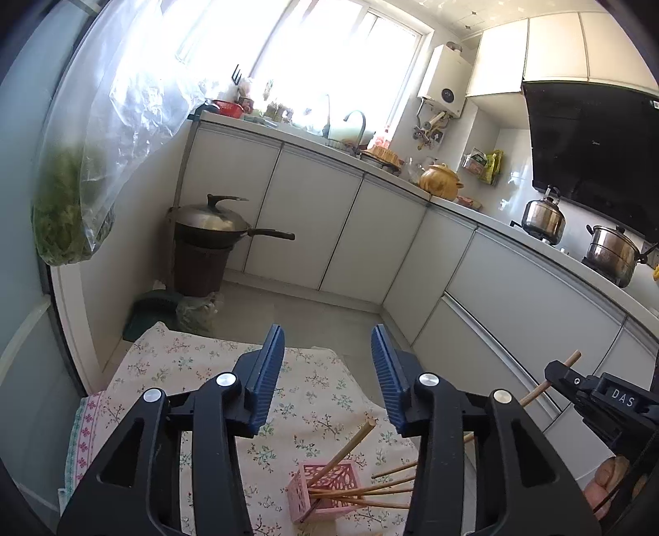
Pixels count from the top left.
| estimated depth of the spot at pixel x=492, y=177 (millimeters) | 1380 |
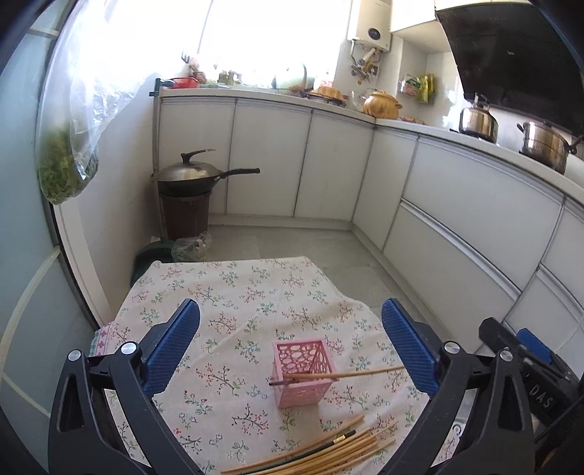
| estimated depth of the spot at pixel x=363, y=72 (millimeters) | 1392 |
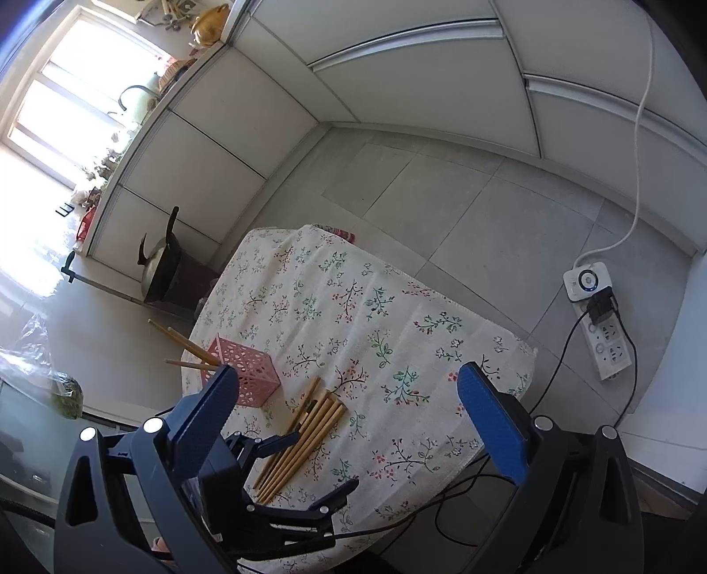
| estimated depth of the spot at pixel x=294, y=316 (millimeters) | 427 |
